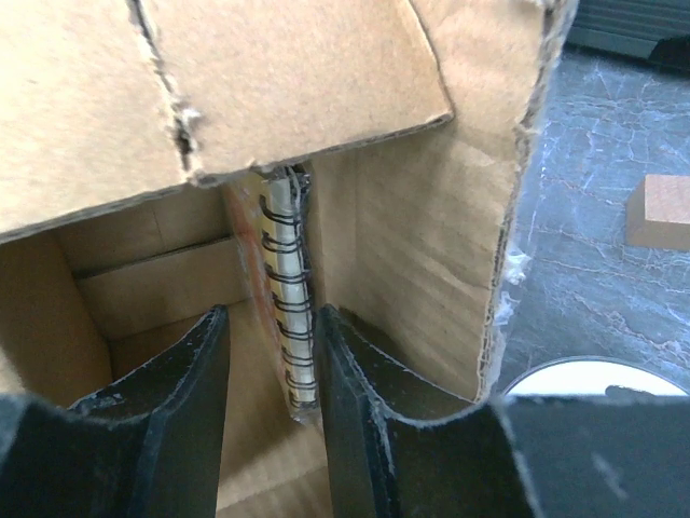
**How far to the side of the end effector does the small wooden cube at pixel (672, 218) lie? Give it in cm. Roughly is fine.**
17 centimetres to the right

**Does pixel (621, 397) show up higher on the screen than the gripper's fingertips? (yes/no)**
No

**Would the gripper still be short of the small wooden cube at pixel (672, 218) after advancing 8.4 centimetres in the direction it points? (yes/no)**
No

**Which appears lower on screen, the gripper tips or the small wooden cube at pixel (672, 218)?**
The gripper tips

